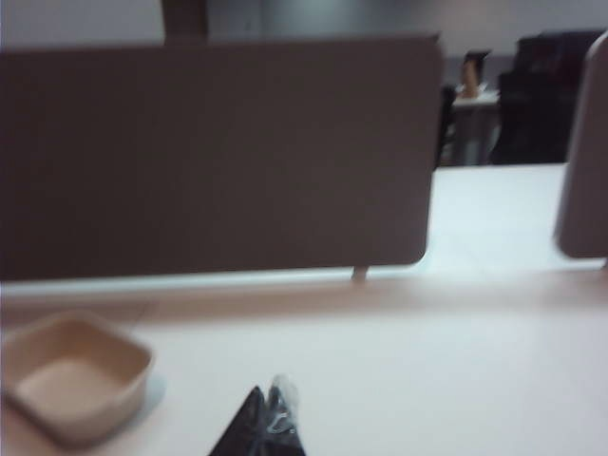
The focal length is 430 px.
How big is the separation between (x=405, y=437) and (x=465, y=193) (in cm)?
87.0

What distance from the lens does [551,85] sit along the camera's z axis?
83.62 inches

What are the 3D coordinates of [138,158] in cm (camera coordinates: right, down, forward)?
(-23.2, -9.3, 58.7)

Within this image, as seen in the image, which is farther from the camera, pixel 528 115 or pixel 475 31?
pixel 475 31

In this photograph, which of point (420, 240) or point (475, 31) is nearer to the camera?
point (420, 240)

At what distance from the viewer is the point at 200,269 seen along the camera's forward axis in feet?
2.184

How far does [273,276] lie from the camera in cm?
71.6

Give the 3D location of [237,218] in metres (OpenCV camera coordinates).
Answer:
(-0.104, -0.012, 0.628)

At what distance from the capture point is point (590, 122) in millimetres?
601

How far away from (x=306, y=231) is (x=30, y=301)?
1.439 feet

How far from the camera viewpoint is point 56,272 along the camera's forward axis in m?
0.662

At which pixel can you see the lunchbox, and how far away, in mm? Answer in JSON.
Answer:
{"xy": [70, 376], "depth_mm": 493}

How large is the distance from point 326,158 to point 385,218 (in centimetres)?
12.7

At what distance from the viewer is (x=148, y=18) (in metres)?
1.556

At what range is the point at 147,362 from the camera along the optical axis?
0.446 metres

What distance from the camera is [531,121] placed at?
2186 mm

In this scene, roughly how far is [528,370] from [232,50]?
1.648 feet

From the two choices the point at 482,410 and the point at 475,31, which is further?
the point at 475,31
